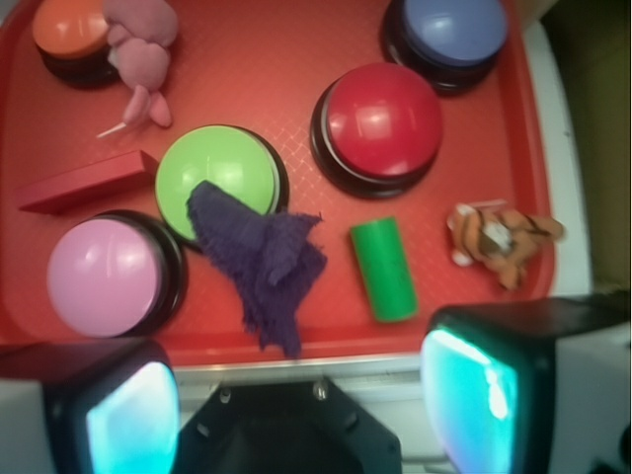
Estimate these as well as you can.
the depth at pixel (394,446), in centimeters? 18.6 centimeters
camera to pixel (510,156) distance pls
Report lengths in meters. 0.227 meters
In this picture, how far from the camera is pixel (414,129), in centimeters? 19.2 centimeters
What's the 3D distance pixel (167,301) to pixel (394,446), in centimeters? 16.3 centimeters
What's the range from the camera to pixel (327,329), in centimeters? 21.9 centimeters
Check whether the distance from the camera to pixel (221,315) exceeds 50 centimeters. No
